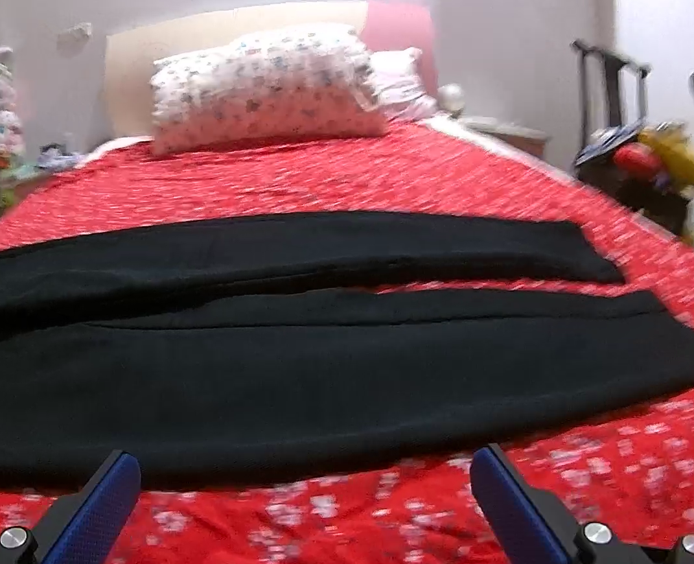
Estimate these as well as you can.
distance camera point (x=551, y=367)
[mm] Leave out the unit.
217
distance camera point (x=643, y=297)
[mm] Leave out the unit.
304
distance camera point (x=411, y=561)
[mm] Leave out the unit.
111
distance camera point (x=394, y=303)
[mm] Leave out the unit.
286
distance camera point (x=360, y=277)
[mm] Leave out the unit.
326
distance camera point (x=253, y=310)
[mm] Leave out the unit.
282
